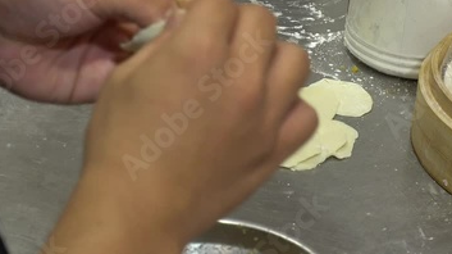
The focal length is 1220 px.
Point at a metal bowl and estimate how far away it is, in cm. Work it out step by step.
Pixel: (245, 240)
Edge pixels: (187, 245), (313, 252)
Size in the image = √((313 - 187)² + (252 - 245)²) = 126 px
Physical size ≈ 13.0 cm
Depth = focal length · physical size / size in the image = 1220 · 13.0 / 126 = 125.9 cm
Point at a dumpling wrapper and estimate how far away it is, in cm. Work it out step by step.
Pixel: (324, 146)
Edge pixels: (284, 167), (355, 130)
Size in the image = √((355 - 284)² + (167 - 130)²) = 80 px
Physical size ≈ 8.8 cm
Depth = focal length · physical size / size in the image = 1220 · 8.8 / 80 = 134.2 cm
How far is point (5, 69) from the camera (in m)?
1.006
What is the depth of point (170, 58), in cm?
88.0
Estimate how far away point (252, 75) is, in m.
0.887
